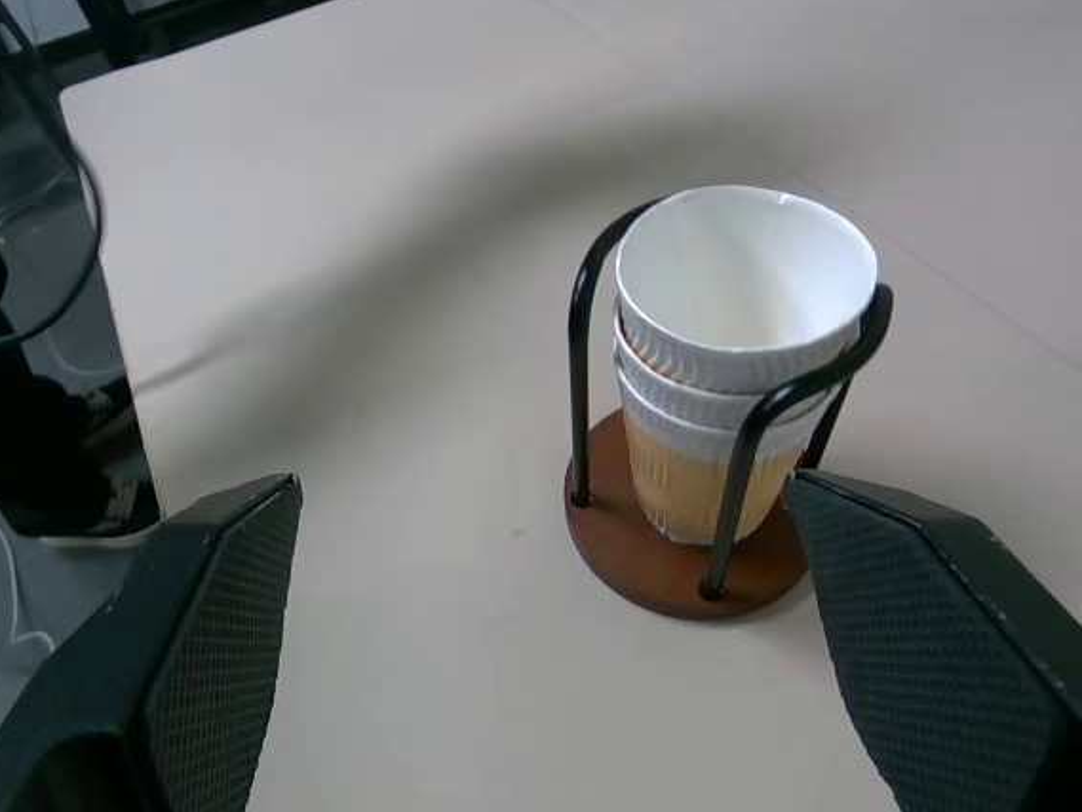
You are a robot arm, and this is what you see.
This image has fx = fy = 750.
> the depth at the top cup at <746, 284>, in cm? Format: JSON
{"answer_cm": 22.7}
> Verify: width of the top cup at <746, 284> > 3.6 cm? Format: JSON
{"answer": true}
